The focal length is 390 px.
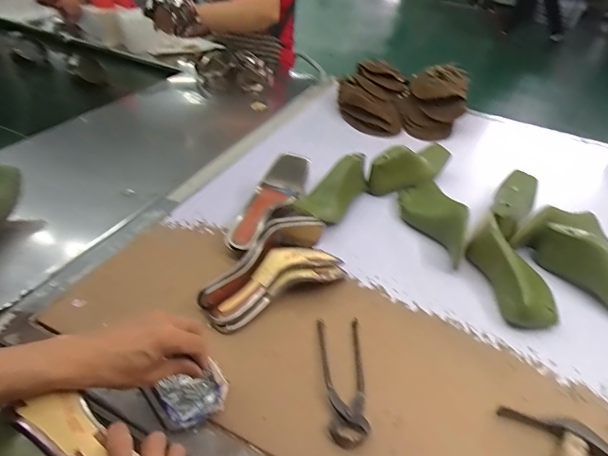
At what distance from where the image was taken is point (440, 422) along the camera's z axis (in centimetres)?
46.5

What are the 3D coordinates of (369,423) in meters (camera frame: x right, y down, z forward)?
(0.076, 0.228, 0.453)

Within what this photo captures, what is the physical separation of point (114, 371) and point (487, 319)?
1.663ft

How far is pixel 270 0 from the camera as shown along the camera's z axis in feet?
4.009

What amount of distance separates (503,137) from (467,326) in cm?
68.0

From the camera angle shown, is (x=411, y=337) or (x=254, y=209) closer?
(x=411, y=337)

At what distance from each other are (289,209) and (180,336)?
36.7 cm

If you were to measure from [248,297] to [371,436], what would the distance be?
238mm

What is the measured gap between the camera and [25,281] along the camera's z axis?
22.41 inches

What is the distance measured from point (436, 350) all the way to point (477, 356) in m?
0.057

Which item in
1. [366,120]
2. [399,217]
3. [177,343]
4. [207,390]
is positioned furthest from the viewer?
[366,120]

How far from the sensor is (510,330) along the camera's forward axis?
577mm

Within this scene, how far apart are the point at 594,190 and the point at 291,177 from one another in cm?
80.5

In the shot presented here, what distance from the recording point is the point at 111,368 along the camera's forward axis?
0.354 meters

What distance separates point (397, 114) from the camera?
1.023 m

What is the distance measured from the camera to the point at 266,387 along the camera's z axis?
0.481m

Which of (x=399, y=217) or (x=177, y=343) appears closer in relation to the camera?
(x=177, y=343)

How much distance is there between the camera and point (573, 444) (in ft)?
1.436

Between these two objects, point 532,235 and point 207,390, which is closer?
point 207,390

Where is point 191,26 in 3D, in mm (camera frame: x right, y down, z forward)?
(-295, -526, 1015)

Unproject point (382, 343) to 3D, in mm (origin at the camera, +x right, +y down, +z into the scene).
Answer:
(109, 160, 536)

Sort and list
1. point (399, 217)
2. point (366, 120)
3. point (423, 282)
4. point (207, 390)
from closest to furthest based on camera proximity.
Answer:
1. point (207, 390)
2. point (423, 282)
3. point (399, 217)
4. point (366, 120)

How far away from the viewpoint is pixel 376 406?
18.54 inches
